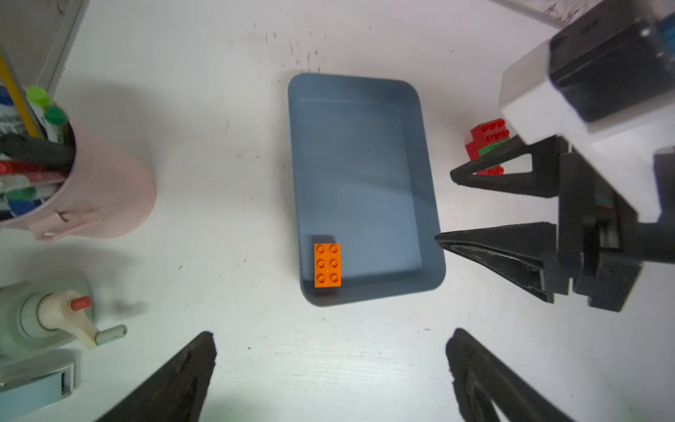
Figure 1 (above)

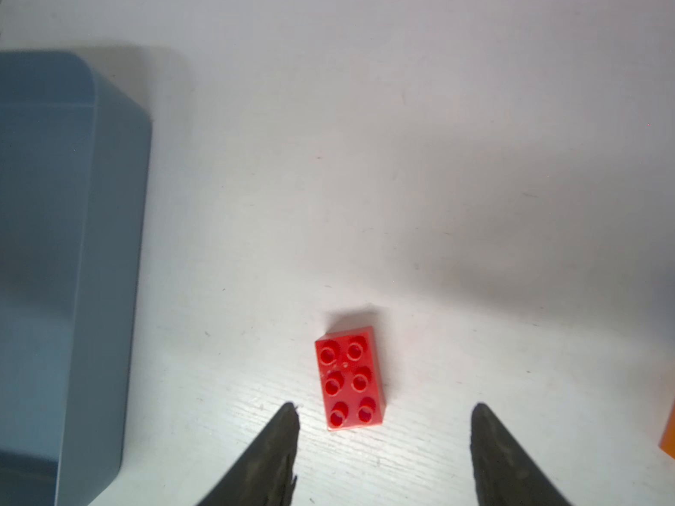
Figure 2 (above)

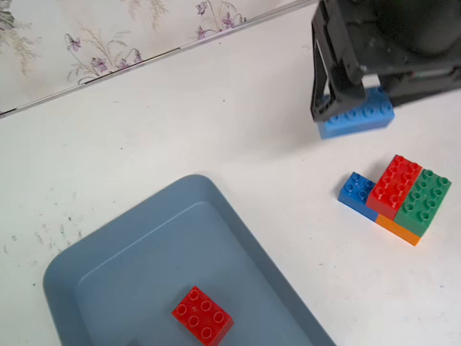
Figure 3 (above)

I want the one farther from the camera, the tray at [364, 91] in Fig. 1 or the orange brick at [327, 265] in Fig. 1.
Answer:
The tray lies farther out.
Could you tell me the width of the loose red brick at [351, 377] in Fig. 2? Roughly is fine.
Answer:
Around 34 millimeters across.
